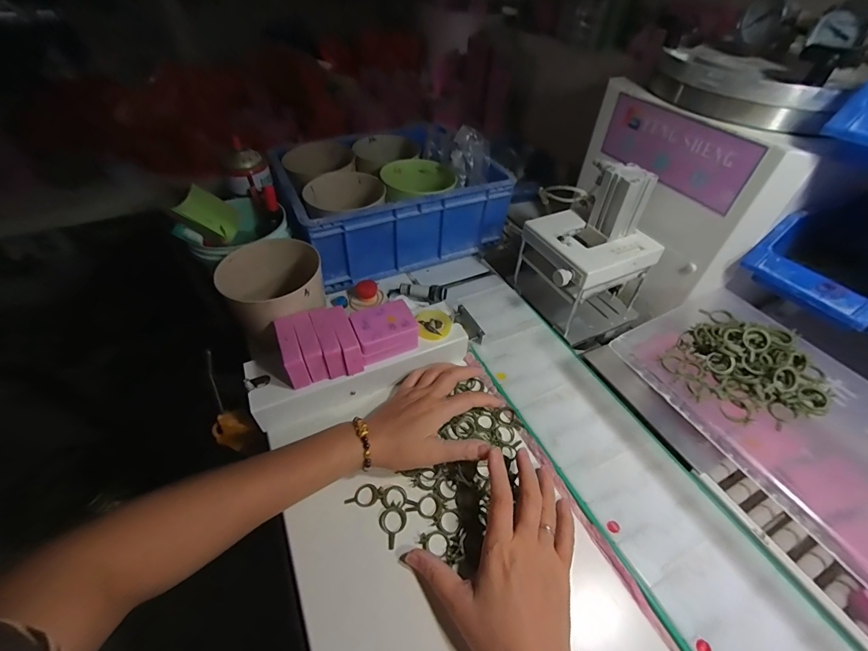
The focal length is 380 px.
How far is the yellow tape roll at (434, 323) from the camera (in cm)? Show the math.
Edges: (417, 321), (453, 321)
Real size ≈ 4.5 cm
Apparent size = 453 - 417 = 36 px
Distance from the camera = focal length · real size / apparent size = 380 · 4.5 / 36 = 47.5 cm
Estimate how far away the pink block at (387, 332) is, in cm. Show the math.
Edges: (358, 342), (417, 321)
Real size ≈ 7.2 cm
Apparent size = √((417 - 358)² + (342 - 321)²) = 63 px
Distance from the camera = focal length · real size / apparent size = 380 · 7.2 / 63 = 43.4 cm
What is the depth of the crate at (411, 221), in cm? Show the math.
Edges: (289, 222), (516, 183)
Real size ≈ 39.4 cm
Apparent size = √((516 - 289)² + (222 - 183)²) = 230 px
Distance from the camera = focal length · real size / apparent size = 380 · 39.4 / 230 = 65.1 cm
